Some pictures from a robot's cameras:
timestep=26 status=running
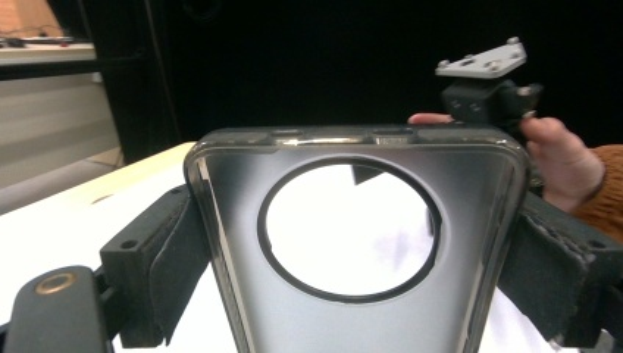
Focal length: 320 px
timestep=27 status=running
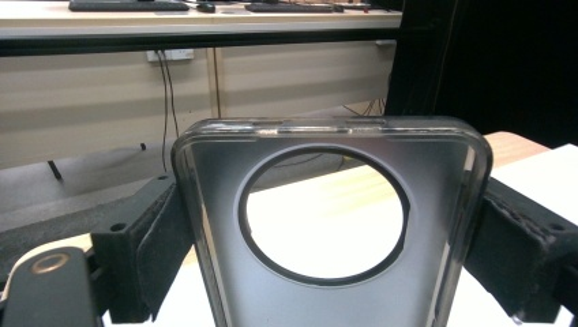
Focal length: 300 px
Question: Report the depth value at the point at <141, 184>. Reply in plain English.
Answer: The point at <141, 184> lies at roughly 152.5 centimetres from the camera.

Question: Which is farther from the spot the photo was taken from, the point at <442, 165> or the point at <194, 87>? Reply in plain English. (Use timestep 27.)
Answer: Comparing the point at <194, 87> and the point at <442, 165>, the more distant object is the point at <194, 87>.

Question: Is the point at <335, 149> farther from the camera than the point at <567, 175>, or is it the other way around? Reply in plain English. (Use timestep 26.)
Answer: Ranking the point at <335, 149> and the point at <567, 175> by depth, the farther comes out as the point at <567, 175>.

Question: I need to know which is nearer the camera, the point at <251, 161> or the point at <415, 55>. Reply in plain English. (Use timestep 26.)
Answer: In the depth comparison of the point at <251, 161> and the point at <415, 55>, the closer one is the point at <251, 161>.

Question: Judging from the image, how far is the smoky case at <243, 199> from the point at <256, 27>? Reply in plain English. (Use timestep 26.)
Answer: Measured point to point, the smoky case at <243, 199> and the point at <256, 27> are 130.7 centimetres apart.

